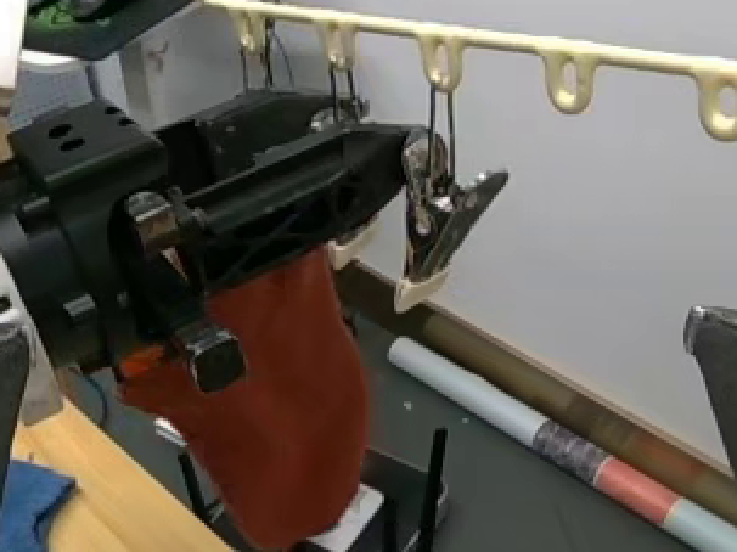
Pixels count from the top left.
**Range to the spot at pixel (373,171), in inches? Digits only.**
9.5

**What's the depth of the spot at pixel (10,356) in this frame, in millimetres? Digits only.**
96

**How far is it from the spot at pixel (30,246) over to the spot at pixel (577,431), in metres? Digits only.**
1.202

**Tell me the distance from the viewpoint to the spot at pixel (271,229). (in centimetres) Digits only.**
22.8

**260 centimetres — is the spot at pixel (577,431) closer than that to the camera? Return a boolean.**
true

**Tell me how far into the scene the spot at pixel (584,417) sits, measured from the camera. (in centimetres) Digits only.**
131.8

